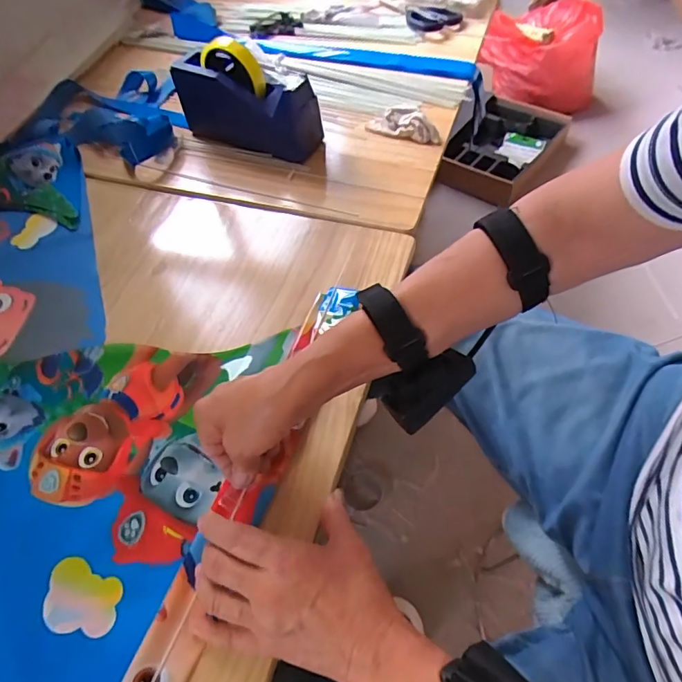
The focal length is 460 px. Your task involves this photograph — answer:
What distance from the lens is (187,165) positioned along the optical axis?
65.4 cm

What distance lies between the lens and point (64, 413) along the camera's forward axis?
46.5cm

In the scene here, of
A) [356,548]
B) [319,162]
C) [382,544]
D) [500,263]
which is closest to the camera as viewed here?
[500,263]

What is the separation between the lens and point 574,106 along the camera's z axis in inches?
55.93

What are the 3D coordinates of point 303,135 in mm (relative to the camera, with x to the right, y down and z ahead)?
(-51, -282, 636)

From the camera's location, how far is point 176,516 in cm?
39.9

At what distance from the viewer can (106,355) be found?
48.6 cm

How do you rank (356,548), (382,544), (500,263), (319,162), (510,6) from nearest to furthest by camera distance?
(500,263), (356,548), (319,162), (382,544), (510,6)

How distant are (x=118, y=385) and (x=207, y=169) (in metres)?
0.34

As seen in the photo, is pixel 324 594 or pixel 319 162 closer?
pixel 324 594

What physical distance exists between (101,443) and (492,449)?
0.39 meters

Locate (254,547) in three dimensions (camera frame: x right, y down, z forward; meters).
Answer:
(-0.061, 0.145, 0.325)

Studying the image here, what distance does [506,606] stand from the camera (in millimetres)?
757

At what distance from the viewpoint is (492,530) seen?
32.75 inches

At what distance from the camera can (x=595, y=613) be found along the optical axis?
35.1cm

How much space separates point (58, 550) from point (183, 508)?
107mm

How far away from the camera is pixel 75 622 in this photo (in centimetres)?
36.2

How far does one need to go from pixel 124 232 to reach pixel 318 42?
0.50m

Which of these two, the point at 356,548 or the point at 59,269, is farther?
the point at 59,269

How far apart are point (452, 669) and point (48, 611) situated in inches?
12.37

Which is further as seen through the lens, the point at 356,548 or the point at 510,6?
the point at 510,6

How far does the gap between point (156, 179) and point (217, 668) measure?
58.4 cm

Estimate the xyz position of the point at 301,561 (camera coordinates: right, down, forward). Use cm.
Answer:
(-2.7, 15.2, 31.9)
